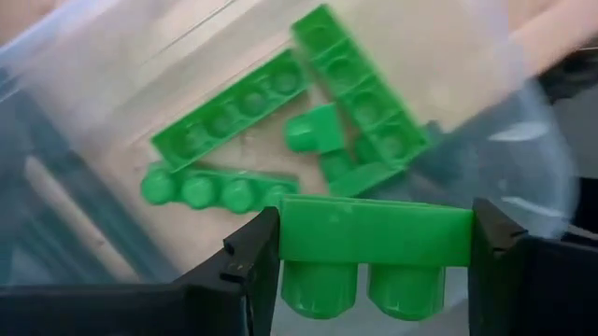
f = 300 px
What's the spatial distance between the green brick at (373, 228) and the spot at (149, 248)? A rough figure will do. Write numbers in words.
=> Twenty-seven centimetres.
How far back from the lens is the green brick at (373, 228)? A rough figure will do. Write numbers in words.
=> Ten centimetres.
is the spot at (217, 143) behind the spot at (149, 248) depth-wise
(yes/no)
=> No.
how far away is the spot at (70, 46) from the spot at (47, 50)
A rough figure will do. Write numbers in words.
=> Two centimetres.
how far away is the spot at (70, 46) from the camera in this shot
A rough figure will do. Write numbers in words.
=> Twenty-five centimetres.
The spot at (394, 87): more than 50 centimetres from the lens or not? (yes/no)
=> No.
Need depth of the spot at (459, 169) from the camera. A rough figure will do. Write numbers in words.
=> Twenty-nine centimetres.
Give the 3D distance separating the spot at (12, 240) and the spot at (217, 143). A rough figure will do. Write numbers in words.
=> Twenty-three centimetres.
